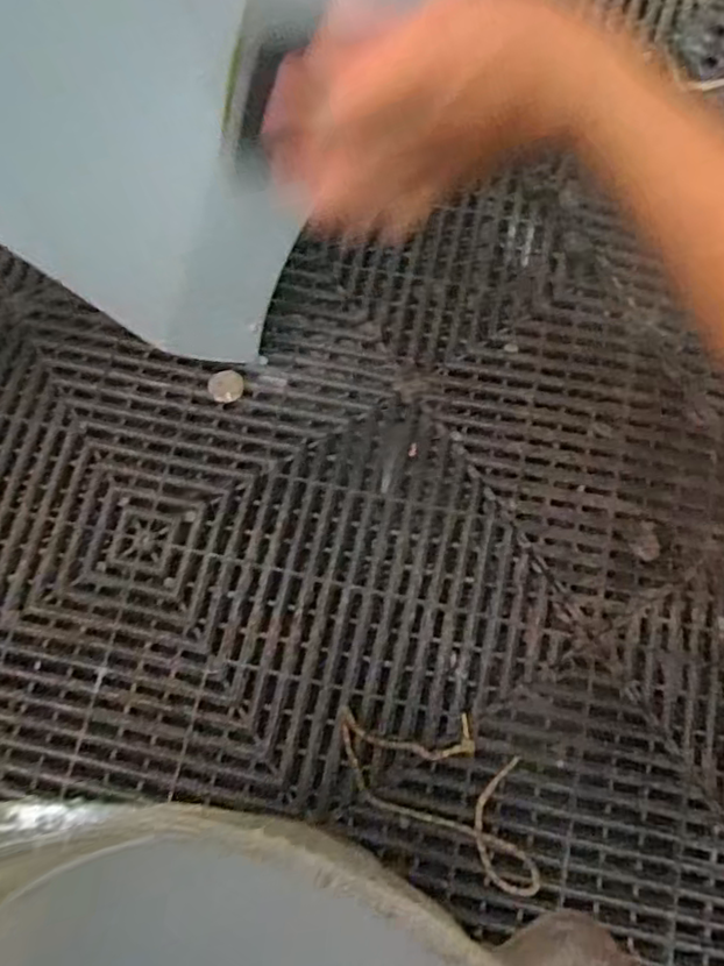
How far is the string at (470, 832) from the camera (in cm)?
43.9
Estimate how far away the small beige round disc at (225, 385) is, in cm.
52.2
